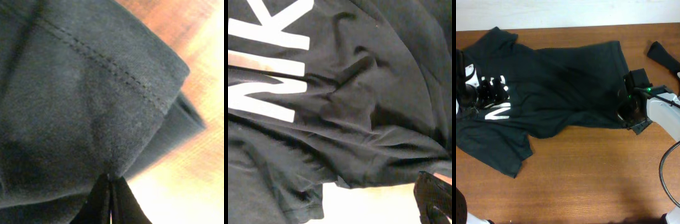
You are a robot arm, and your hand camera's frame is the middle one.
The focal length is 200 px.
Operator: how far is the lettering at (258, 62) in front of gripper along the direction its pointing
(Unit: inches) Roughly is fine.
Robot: 6 inches.
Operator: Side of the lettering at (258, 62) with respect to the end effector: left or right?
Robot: Left.
